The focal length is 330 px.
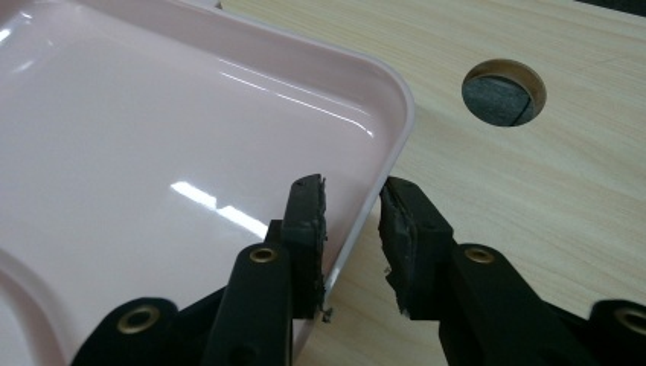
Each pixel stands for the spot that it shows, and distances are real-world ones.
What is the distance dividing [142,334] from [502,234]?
0.598ft

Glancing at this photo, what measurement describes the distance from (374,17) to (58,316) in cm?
26.1

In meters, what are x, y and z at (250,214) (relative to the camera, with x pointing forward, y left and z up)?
(0.168, 0.036, -0.016)

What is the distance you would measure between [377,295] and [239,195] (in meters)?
0.09

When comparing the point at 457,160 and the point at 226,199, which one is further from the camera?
the point at 457,160

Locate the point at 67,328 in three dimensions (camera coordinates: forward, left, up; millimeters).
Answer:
(154, 119, -68)

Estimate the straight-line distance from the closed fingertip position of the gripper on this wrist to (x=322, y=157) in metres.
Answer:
0.06

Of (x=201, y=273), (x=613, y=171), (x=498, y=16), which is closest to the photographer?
(x=201, y=273)

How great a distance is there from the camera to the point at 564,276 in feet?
0.56

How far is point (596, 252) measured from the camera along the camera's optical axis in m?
0.17

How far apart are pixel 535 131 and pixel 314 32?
0.534 feet

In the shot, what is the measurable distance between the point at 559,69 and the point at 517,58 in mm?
26

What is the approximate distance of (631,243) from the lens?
0.17m

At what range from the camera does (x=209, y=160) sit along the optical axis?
18.1cm

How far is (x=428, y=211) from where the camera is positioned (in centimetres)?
8.2

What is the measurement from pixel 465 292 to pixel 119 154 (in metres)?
0.19

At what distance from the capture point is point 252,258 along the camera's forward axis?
71 mm

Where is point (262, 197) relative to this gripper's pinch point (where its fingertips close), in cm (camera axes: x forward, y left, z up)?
(5.7, 3.9, -0.1)

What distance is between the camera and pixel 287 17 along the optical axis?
253 millimetres

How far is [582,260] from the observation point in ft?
0.57

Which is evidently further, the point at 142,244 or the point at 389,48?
the point at 389,48

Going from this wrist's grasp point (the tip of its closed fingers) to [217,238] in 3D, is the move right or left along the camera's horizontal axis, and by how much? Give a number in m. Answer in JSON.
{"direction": "left", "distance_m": 0.062}

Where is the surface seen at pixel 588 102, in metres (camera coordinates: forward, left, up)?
(0.199, -0.161, 0.048)

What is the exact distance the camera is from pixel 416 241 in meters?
0.07

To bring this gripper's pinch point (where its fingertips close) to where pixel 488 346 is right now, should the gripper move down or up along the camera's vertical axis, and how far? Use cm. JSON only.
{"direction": "down", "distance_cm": 1.9}

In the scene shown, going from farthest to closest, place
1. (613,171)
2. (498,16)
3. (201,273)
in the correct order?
(498,16) → (613,171) → (201,273)

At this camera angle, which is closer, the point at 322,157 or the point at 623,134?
the point at 322,157
